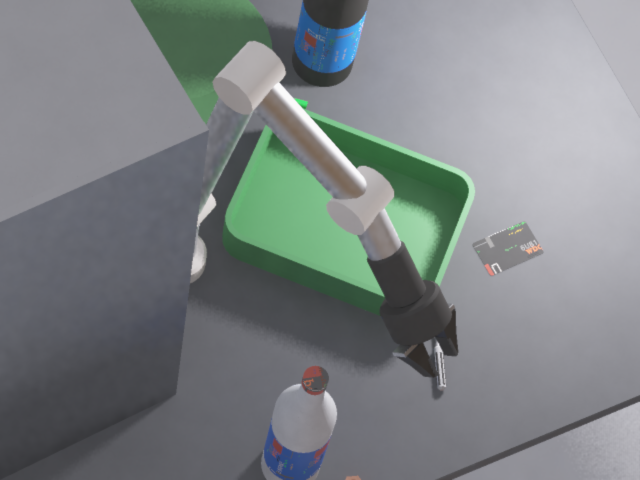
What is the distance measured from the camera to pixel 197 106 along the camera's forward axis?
2708 millimetres

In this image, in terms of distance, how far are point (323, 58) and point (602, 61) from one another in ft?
1.412

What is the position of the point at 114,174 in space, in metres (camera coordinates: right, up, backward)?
(-0.197, 0.063, -1.864)

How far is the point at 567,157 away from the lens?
2.750 m

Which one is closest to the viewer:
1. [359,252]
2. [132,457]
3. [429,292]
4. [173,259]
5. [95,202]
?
[95,202]

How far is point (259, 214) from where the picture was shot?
2.653 metres

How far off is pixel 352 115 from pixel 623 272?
1.436 feet

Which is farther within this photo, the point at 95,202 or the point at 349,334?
the point at 349,334

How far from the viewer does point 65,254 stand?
1964mm

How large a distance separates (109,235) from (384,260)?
38.9cm

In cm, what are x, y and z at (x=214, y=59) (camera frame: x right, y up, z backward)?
(-14.9, 25.6, -275.0)

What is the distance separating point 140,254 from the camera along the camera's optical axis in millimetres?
2066

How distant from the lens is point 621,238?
8.868ft

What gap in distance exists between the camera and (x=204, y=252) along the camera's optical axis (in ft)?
8.479

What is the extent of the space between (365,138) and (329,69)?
123 mm

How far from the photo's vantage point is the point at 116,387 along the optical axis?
93.91 inches

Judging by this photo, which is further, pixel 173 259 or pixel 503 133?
pixel 503 133
